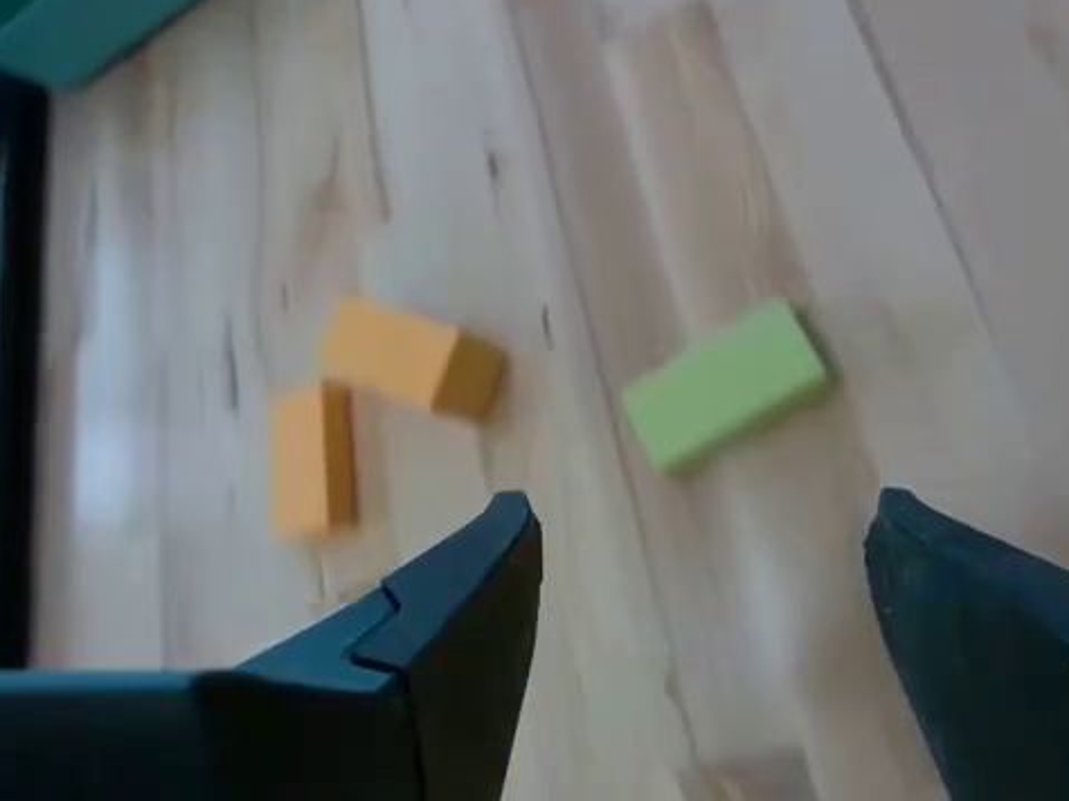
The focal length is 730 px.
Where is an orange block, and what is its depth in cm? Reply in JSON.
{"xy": [399, 354], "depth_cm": 25.9}
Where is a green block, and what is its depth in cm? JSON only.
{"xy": [746, 374], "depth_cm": 22.1}
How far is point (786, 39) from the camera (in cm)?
25.7
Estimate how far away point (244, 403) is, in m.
0.328
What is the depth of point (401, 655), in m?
0.061
